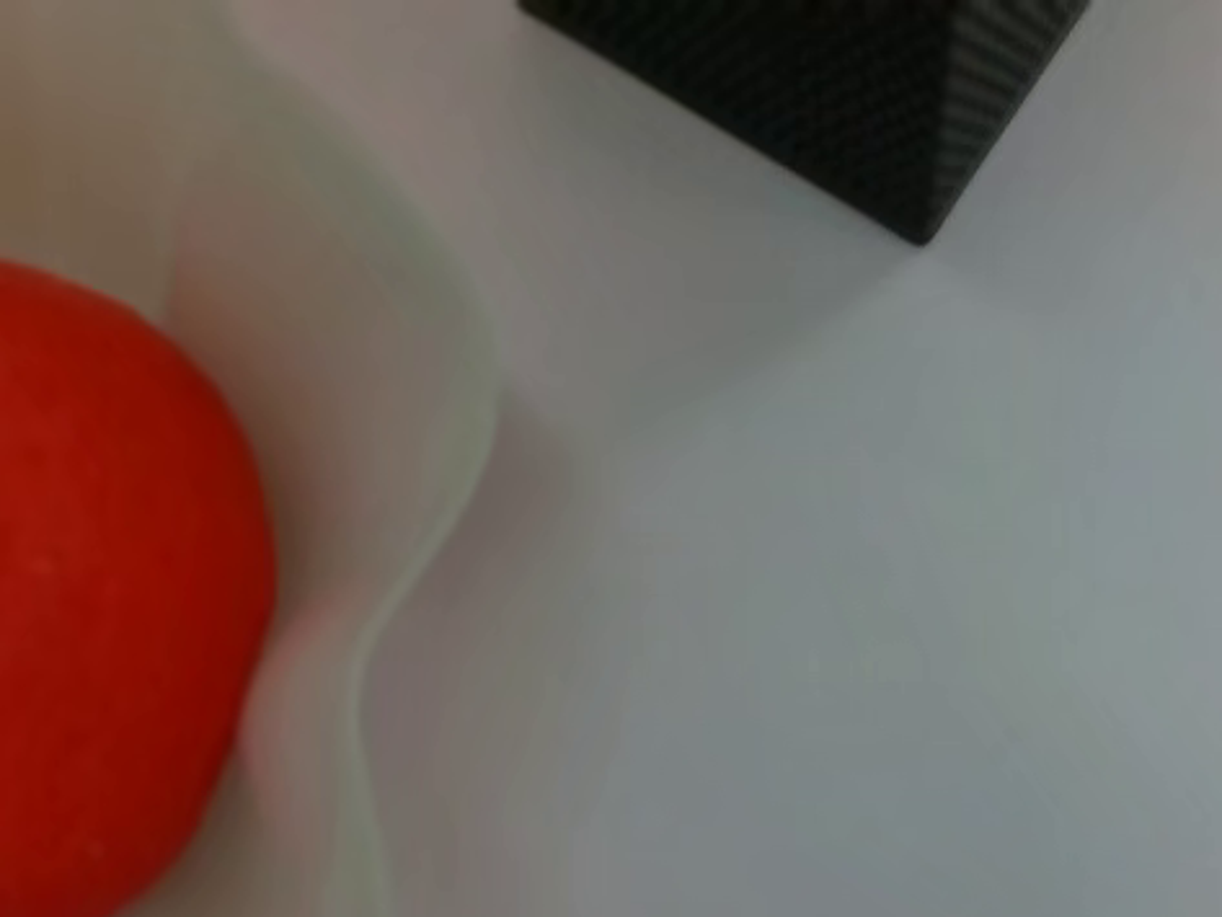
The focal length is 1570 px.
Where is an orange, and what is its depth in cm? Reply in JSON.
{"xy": [86, 608], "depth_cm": 16.8}
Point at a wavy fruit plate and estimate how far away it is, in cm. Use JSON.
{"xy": [311, 685], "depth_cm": 16.1}
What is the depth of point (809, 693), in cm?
21.1
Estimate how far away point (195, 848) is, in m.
0.192
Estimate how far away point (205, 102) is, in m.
0.184
